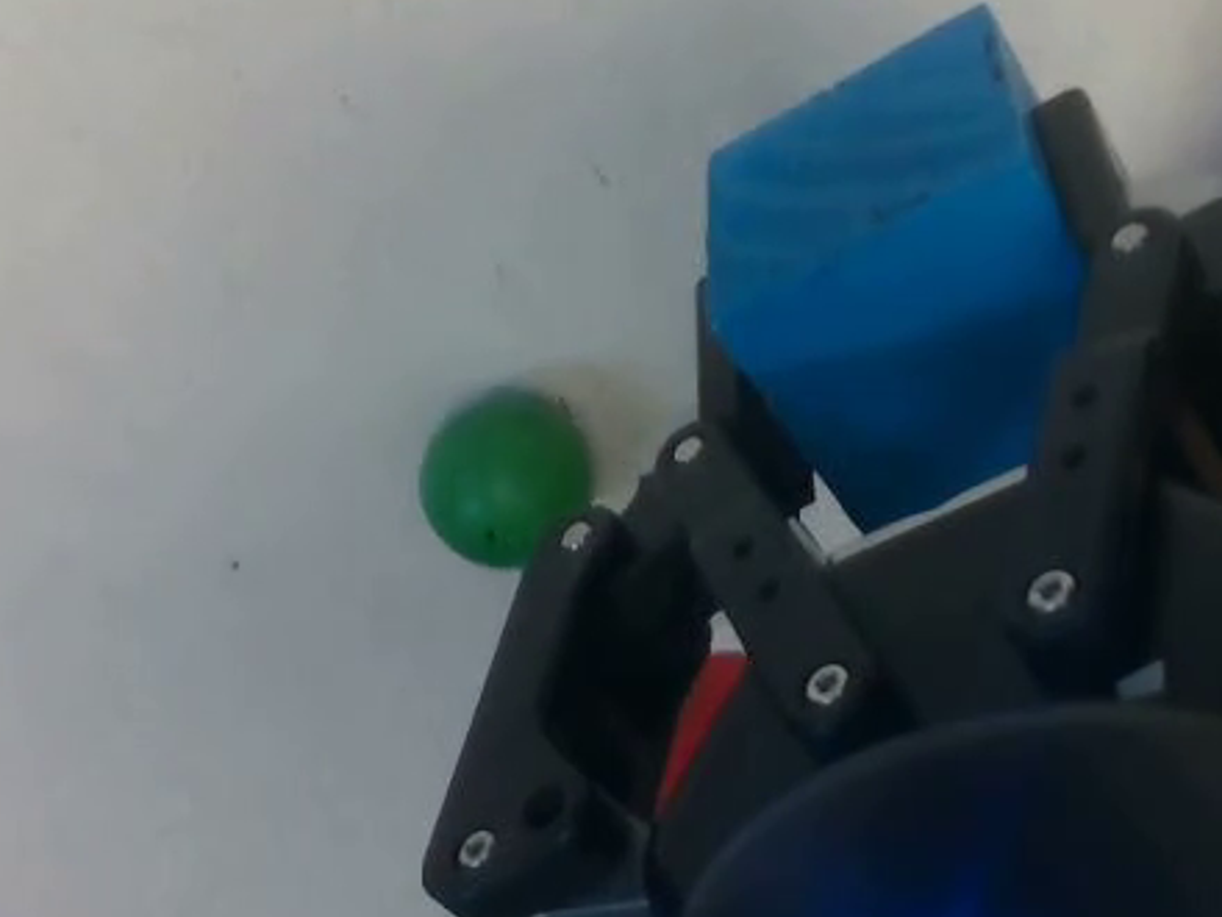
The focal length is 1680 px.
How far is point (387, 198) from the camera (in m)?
0.393
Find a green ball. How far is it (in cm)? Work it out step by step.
Position in the image: (509, 465)
Opposite edges: (440, 533), (569, 415)
Span in the image = √((569 - 440)² + (533 - 415)²) = 175 px
Physical span ≈ 4.3 cm
Distance = focal length × physical span / span in the image = 1680 × 4.3 / 175 = 41.3 cm
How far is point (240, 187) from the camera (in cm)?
39.3
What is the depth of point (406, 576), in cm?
47.7
